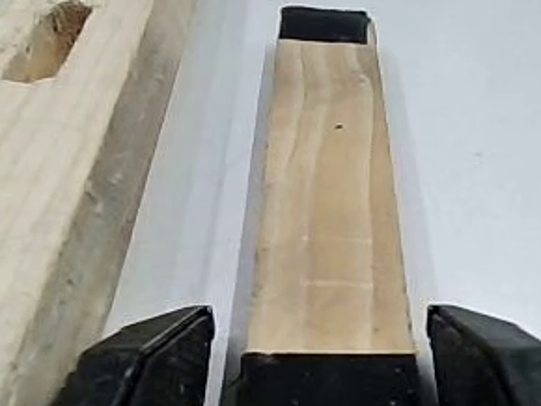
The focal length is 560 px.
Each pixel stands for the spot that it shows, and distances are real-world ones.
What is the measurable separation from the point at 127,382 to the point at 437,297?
0.242 feet

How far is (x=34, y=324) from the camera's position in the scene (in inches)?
3.33

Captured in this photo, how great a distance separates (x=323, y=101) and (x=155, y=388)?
95 millimetres

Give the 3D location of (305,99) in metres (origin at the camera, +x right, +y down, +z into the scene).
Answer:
(0.009, -0.026, 0.148)

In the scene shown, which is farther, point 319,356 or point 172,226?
point 172,226

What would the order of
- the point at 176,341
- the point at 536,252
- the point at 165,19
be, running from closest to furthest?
the point at 176,341 → the point at 536,252 → the point at 165,19

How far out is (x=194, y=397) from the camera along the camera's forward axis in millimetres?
85

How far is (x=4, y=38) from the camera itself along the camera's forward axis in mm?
146

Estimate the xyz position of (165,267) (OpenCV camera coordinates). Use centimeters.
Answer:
(-2.3, 1.4, 12.6)

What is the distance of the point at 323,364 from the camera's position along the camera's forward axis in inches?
3.56

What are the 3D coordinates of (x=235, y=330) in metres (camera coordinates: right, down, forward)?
(-0.007, 0.027, 0.116)

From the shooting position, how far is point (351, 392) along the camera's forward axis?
0.283ft

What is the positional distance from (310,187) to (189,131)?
5.0cm

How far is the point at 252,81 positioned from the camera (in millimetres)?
177

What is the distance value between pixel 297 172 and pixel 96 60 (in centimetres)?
5.1

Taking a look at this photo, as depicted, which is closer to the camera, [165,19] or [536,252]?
[536,252]

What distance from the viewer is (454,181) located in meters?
0.142

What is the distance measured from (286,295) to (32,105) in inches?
2.59

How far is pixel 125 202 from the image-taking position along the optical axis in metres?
0.126

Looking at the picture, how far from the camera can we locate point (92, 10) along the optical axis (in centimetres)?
15.5

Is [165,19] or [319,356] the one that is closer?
[319,356]

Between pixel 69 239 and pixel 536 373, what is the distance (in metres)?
0.075

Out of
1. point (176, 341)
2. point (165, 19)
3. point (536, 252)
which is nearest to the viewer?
point (176, 341)
